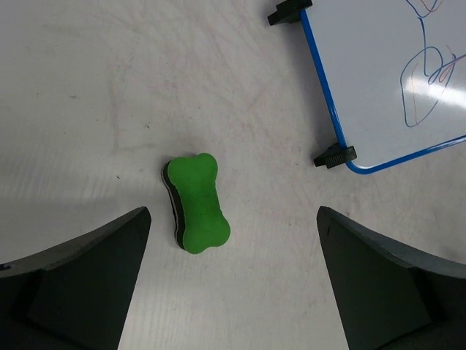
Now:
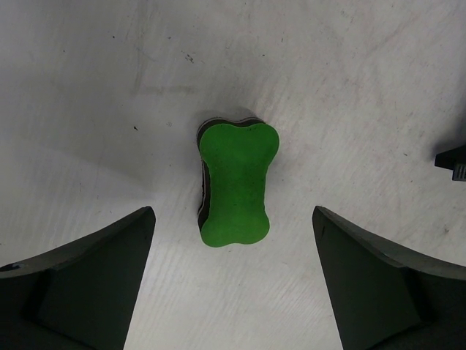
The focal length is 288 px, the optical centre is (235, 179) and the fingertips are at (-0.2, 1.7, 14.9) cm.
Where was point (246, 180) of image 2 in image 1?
[203, 192]
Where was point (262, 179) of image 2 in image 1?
[214, 190]
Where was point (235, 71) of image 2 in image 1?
[176, 129]
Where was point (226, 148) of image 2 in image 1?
[185, 171]
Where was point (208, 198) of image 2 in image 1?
[181, 214]
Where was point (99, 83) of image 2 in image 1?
[90, 150]
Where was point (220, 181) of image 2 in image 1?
[187, 197]
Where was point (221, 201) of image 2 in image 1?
[191, 212]
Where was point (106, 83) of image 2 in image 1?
[95, 149]
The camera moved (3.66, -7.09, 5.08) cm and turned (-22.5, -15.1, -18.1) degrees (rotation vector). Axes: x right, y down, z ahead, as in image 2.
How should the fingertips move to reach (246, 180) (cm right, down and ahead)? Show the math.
Same point in image 1: (203, 192)
Lens distortion: small
Without the rotation = (203, 192) rotated by (22.5, 15.1, 18.1) degrees = (296, 77)
Parallax in y = 77 - 180 = -103 px
Pixels from centre = 77 - 179 = -102 px
Depth = (focal length × move down - pixels from centre × move ahead) / parallax = (288 × (-7.09) - (-102) × 5.08) / (-103) = (-2041.92 - (-518.16)) / (-103) = -1523.76 / (-103) = 14.8 cm
Right of the camera = (x - centre x) × depth / focal length = (246 - 235) × 14.8 / 288 = 0.6 cm
Down from the camera = (y - centre y) × depth / focal length = (180 - 179) × 14.8 / 288 = 0.1 cm
From the fingertips = (right, down, depth) - fingertips = (0.6, 0.1, 14.8) - (-0.2, 1.7, 14.9) = (0.8, -1.6, -0.1) cm
Between the fingers? maybe
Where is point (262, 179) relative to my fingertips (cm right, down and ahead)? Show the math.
Same point in image 1: (214, 190)
Lens distortion: small
Without the rotation = (214, 190) rotated by (22.5, 15.1, 18.1) degrees = (308, 78)
Parallax in y = 78 - 179 = -101 px
Pixels from centre = 78 - 179 = -101 px
Depth = (focal length × move down - pixels from centre × move ahead) / parallax = (288 × (-7.09) - (-101) × 5.08) / (-101) = (-2041.92 - (-513.08)) / (-101) = -1528.84 / (-101) = 15.1 cm
Right of the camera = (x - centre x) × depth / focal length = (262 - 235) × 15.1 / 288 = 1.4 cm
Down from the camera = (y - centre y) × depth / focal length = (179 - 179) × 15.1 / 288 = 0.0 cm
From the fingertips = (right, down, depth) - fingertips = (1.4, 0.0, 15.1) - (-0.2, 1.7, 14.9) = (1.6, -1.7, 0.2) cm
Between the fingers? maybe
